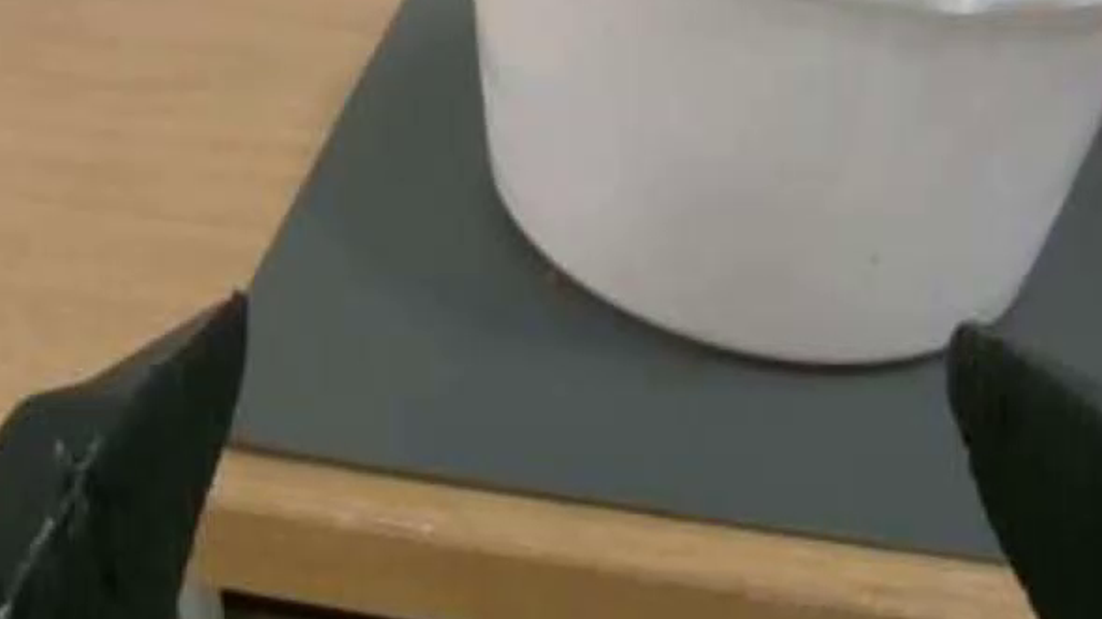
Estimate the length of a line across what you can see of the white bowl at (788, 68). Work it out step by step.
Actual span ~ 17.4 cm
Endpoints: (478, 13), (1097, 123)
Span in the image = sqrt((1097 - 478)**2 + (123 - 13)**2) = 629 px
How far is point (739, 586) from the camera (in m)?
0.226
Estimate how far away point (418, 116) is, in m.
0.369
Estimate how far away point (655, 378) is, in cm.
26.3
